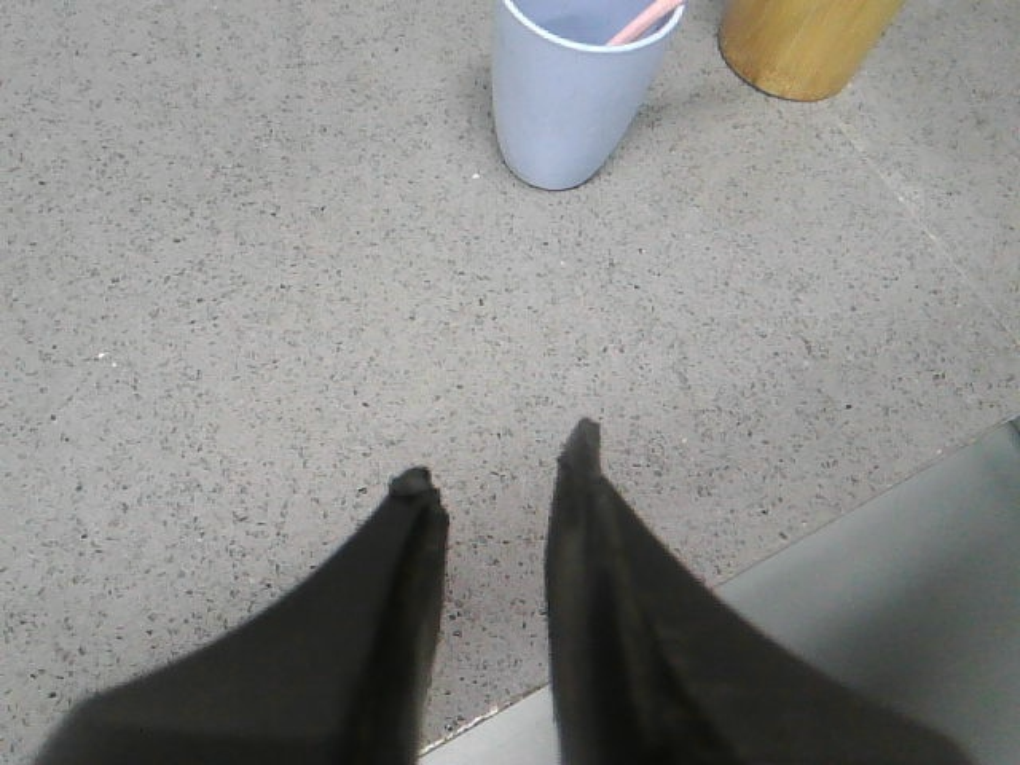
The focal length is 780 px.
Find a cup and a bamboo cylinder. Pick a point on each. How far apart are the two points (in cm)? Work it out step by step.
Cup: pixel (568, 91), depth ≈ 32.2 cm
Bamboo cylinder: pixel (799, 48), depth ≈ 41.6 cm
Offset across the image ≈ 13.9 cm
Depth offset = 41.6 − 32.2 = 9.4 cm
Straight-line distance = √(offset across the image² + depth offset²) = √(13.9² + 9.4²) = 16.8 cm
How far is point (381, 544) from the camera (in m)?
0.094
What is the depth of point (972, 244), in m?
0.415
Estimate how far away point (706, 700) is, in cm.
6.5
